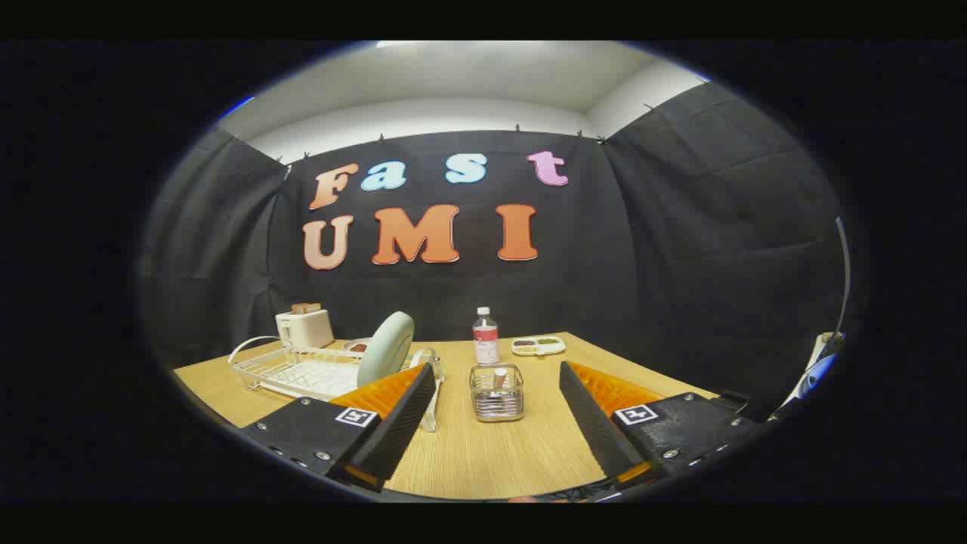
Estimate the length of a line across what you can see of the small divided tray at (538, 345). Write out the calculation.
Real size ≈ 16.5 cm
Edge pixels: (510, 348), (565, 344)
Apparent size = sqrt((565 - 510)^2 + (348 - 344)^2) = 55 px
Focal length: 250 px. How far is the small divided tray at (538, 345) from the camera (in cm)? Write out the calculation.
Distance from the camera = focal length * real size / apparent size = 250 * 16.5 / 55 = 75.0 cm
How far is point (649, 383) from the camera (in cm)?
38.1
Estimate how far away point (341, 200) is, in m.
0.917
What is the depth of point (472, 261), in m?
0.922
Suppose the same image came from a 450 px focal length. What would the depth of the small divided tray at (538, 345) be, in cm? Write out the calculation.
Distance from the camera = focal length * real size / apparent size = 450 * 16.5 / 55 = 135.0 cm
